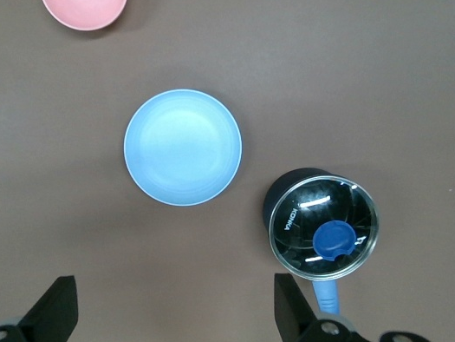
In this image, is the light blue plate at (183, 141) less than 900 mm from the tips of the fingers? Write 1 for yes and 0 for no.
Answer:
1
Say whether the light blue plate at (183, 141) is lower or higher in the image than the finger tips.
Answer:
higher
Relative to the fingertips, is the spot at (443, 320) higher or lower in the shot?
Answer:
lower
